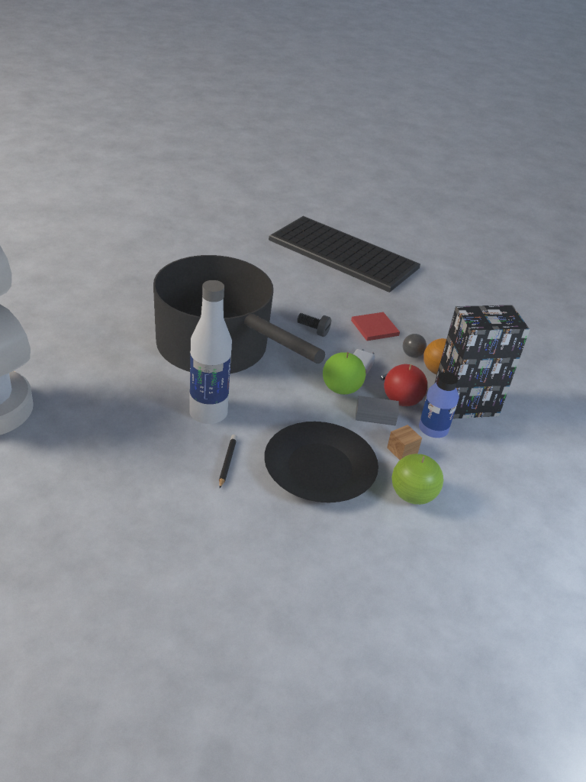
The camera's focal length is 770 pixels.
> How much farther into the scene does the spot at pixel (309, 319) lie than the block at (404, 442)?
about 0.8 ft
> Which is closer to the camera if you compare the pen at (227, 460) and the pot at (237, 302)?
the pen
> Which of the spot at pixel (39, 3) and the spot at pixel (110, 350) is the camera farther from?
the spot at pixel (39, 3)
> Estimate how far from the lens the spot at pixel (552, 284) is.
about 5.4 ft
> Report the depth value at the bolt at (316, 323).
about 4.6 ft
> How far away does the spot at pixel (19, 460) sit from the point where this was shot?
about 3.6 ft
